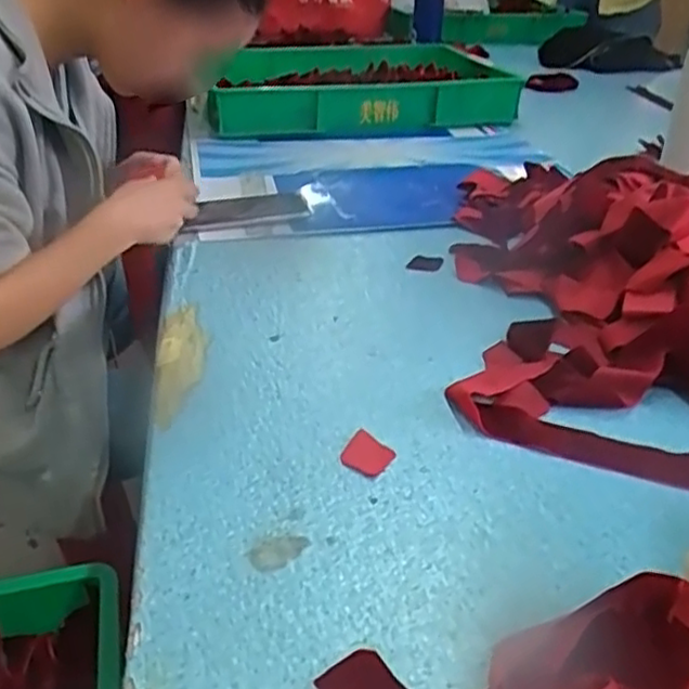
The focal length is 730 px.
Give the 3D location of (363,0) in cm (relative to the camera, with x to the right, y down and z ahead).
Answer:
(5.3, -95.8, 204.5)

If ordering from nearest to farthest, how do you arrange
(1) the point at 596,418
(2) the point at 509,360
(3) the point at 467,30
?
(1) the point at 596,418 → (2) the point at 509,360 → (3) the point at 467,30

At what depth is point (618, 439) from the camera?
538 millimetres

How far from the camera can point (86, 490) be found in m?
0.78

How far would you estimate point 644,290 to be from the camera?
628 millimetres

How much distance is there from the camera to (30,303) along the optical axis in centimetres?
65.8

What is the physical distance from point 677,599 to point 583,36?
1.62 meters

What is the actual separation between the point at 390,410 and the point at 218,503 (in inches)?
6.16

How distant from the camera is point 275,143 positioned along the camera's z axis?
1.17 meters

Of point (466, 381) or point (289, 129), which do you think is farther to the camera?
point (289, 129)

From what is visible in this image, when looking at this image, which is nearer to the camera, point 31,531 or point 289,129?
point 31,531

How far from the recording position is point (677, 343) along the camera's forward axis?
1.885 feet

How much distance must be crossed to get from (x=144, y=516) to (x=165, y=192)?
39.7 cm

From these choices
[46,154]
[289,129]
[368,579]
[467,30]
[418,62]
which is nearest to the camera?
[368,579]

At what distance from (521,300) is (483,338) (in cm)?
8.3

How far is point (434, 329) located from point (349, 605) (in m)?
0.32

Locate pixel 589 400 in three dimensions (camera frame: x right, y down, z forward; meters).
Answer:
(0.190, 0.043, 0.568)

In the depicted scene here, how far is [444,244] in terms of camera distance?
83.9 centimetres

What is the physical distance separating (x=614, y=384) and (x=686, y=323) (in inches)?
2.83

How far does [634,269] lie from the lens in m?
0.68

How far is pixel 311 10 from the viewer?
2.05 m

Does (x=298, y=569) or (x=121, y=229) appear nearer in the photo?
(x=298, y=569)

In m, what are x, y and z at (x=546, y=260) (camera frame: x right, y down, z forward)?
(0.206, -0.085, 0.747)
